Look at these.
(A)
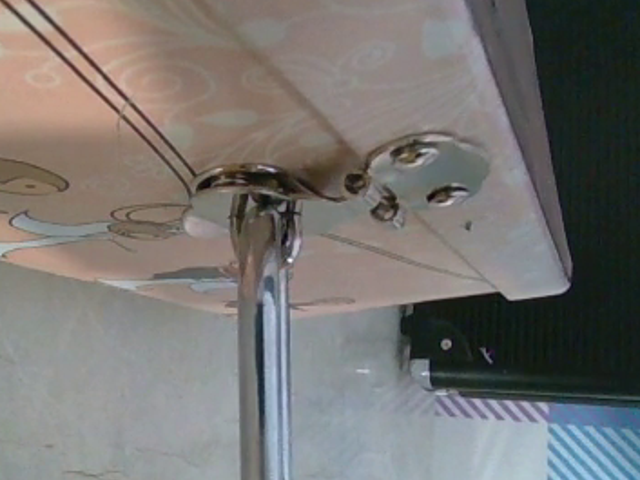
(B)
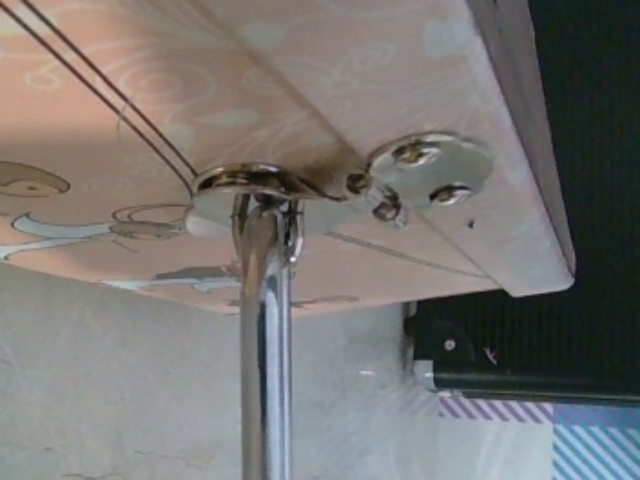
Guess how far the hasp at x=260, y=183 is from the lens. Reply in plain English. Around 3.2 inches.
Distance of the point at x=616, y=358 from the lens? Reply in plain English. It's about 15.0 inches away.
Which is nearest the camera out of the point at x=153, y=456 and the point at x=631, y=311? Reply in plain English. The point at x=153, y=456.
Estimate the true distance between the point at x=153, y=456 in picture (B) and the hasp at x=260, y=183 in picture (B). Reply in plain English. That's roughly 5.4 inches.
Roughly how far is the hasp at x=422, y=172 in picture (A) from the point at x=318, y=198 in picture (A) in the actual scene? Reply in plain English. Straight line: 0.6 inches.
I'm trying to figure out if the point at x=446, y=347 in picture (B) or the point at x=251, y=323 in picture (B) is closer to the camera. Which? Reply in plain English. The point at x=251, y=323 in picture (B), by the look of it.
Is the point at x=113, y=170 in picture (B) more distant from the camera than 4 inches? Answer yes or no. No.
